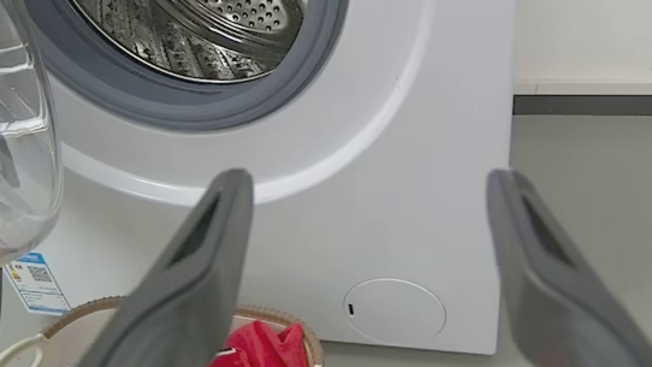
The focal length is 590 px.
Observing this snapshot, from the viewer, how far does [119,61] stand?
2.047ft

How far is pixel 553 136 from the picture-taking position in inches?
41.89

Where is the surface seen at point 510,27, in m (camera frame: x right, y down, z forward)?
(0.139, -0.119, 0.437)

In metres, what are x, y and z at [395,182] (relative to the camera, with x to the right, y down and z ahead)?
(0.063, -0.002, 0.550)

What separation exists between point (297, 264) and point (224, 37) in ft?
1.392

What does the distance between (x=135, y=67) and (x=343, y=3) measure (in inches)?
10.25

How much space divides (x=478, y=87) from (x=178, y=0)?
59.6cm

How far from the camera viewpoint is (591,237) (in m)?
0.846

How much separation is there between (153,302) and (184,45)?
0.840m

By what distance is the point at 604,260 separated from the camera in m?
0.808

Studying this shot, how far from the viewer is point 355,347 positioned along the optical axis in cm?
74.3

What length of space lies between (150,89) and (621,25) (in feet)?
2.659

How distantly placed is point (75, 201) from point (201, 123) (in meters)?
0.183

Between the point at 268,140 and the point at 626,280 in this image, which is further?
the point at 626,280

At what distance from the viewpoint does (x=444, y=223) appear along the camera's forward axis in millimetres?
568

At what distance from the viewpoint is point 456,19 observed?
1.454ft

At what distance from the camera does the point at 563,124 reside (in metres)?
1.093

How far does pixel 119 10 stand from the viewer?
824 millimetres

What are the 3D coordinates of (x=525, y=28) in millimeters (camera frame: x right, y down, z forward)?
(353, -278, 1030)
